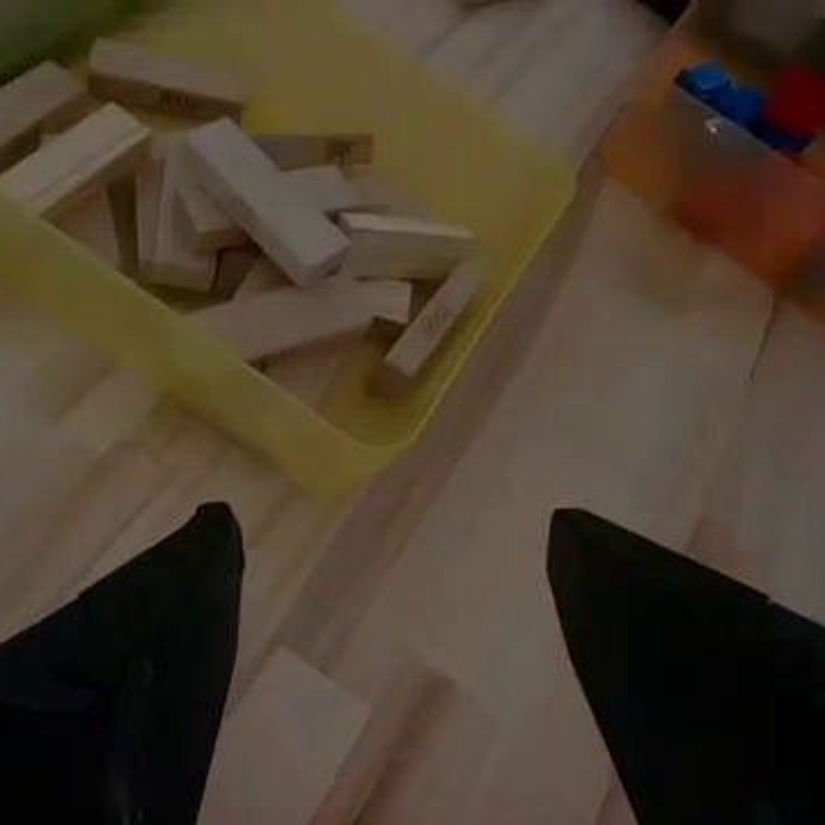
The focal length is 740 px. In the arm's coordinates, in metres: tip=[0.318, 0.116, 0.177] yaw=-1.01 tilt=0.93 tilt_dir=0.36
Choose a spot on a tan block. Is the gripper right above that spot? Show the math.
Tan block: pixel (292, 734)
Spot straight below the gripper: (238, 736)
Offset right in the picture ≈ 0.019 m
Offset up in the picture ≈ 0.002 m
Picture right, in the arm's axes = (cos(yaw), sin(yaw)) = (cos(-1.01), sin(-1.01)) = (0.532, -0.847)
Picture up, in the arm's axes = (-sin(yaw), cos(yaw)) = (0.847, 0.532)
Move = offset right × picture right + offset up × picture up = 0.019 × (0.532, -0.847) + 0.002 × (0.847, 0.532) = (0.012, -0.015) m
Target = tip + move = (0.318, 0.116) + (0.012, -0.015) = (0.330, 0.101) m
Length of the move = √(0.012² + (-0.015)²) = 0.019 m
Lined up (within 0.02 m)? 0.019 < 0.02, so yes
